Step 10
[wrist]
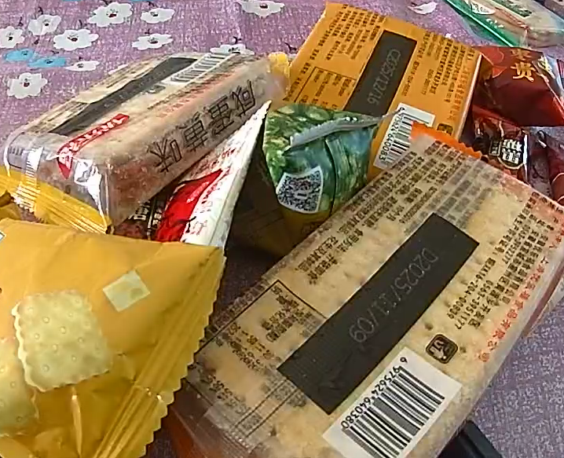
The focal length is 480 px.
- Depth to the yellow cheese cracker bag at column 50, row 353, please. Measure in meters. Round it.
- 0.08 meters
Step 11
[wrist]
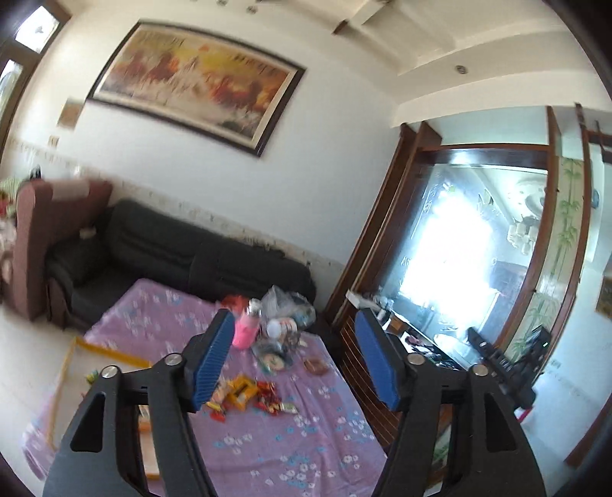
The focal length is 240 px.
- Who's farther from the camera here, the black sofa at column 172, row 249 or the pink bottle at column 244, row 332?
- the black sofa
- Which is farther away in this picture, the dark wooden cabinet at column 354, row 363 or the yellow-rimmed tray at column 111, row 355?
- the dark wooden cabinet
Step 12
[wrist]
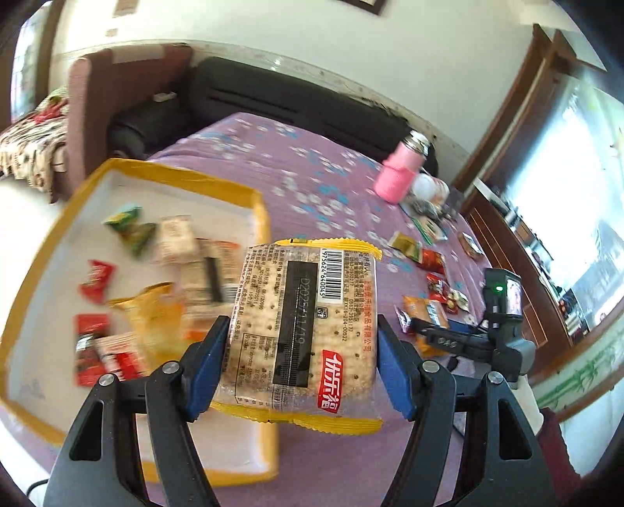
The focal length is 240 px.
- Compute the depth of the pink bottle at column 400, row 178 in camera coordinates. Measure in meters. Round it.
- 0.49 meters
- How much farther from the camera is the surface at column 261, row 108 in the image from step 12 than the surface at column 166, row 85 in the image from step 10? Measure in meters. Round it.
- 1.11 meters
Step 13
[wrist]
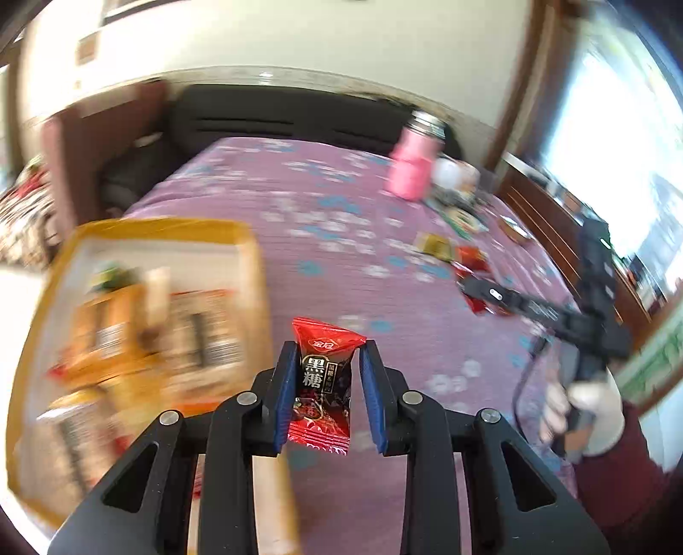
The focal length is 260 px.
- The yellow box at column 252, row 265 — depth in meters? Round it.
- 0.24 meters
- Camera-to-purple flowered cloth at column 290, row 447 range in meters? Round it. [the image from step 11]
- 0.43 meters
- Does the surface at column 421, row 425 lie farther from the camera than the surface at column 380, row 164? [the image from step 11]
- no
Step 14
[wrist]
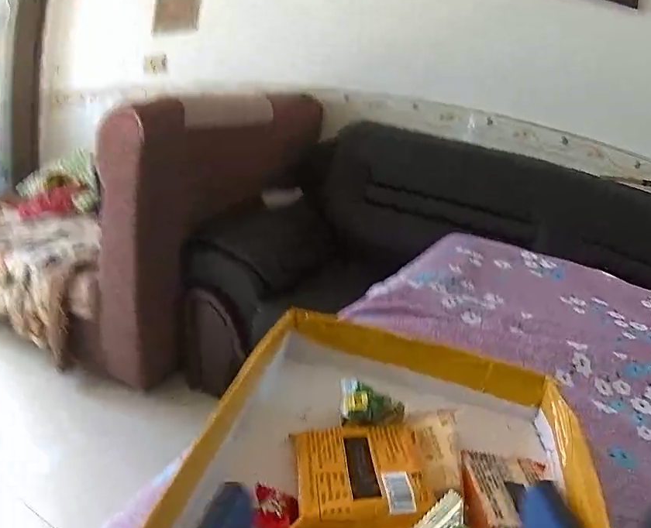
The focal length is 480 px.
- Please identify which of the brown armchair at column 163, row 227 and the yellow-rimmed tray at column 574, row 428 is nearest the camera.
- the yellow-rimmed tray
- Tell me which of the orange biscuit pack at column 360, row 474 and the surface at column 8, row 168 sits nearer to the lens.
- the orange biscuit pack at column 360, row 474
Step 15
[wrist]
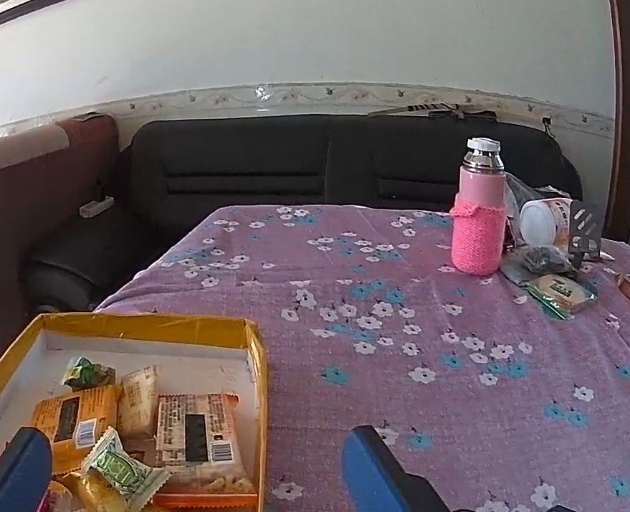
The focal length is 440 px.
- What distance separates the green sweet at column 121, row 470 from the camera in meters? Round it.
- 0.21 meters
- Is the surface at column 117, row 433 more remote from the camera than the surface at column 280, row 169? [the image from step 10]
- no
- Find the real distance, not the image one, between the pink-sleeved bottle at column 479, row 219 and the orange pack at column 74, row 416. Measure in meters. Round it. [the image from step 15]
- 0.53 meters
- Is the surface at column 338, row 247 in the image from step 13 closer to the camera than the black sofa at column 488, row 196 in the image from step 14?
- yes
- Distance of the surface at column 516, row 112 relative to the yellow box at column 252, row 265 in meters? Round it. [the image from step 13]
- 1.85 meters
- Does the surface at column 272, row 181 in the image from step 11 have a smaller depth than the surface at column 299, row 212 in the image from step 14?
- no
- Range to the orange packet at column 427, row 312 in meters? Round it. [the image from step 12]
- 0.31 meters
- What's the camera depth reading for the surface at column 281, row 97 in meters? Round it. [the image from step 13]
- 1.20 meters
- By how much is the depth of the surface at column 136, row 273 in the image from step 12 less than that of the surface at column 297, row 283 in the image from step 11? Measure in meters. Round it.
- 1.75 meters
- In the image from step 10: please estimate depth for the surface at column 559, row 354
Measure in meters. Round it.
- 0.13 meters
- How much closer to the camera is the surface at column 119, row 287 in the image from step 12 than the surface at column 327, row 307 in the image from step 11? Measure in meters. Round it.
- 1.89 meters
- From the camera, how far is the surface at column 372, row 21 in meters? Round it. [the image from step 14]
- 1.78 meters
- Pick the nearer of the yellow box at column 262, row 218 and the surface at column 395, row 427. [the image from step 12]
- the surface at column 395, row 427
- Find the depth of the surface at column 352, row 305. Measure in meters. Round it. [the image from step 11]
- 1.77 meters
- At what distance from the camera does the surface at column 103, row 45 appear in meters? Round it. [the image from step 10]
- 0.23 meters
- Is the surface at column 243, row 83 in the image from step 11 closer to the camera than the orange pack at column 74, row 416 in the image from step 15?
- no
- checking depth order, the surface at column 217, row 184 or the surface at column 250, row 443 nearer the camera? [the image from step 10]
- the surface at column 250, row 443
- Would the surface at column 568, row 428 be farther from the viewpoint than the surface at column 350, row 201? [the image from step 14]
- no
